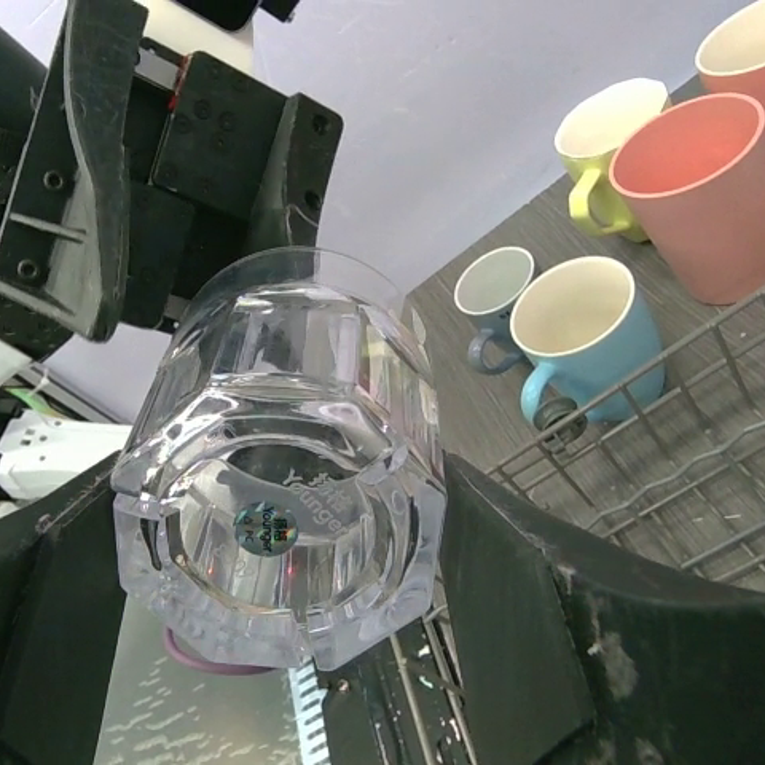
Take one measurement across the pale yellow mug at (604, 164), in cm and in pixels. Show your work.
Actual span ≈ 12.3 cm
Endpoints: (593, 235), (618, 84)
Span in the image = √((618 − 593)² + (235 − 84)²) = 153 px
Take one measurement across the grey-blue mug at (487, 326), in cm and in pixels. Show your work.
Actual span ≈ 10.6 cm
Endpoints: (481, 371), (500, 247)
Span in the image = √((500 − 481)² + (371 − 247)²) = 125 px
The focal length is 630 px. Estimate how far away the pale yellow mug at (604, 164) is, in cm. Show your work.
Distance from the camera = focal length × actual span / span in the image = 630 × 12.3 / 153 = 50.6 cm
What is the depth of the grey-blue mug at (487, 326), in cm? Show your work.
Distance from the camera = focal length × actual span / span in the image = 630 × 10.6 / 125 = 53.4 cm
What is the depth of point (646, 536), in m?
0.40
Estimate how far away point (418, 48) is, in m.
0.62
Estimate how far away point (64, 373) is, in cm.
79.6
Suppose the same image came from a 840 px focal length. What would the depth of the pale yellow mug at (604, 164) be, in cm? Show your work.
Distance from the camera = focal length × actual span / span in the image = 840 × 12.3 / 153 = 67.5 cm
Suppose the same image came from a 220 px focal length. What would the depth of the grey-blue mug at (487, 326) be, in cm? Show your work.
Distance from the camera = focal length × actual span / span in the image = 220 × 10.6 / 125 = 18.7 cm
